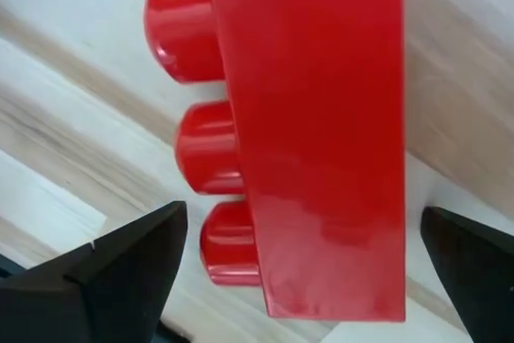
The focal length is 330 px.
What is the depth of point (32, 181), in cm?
12.7
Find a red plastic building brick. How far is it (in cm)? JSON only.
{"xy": [296, 137], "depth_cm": 7.4}
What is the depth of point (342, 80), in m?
0.068
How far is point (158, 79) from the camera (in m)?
0.104
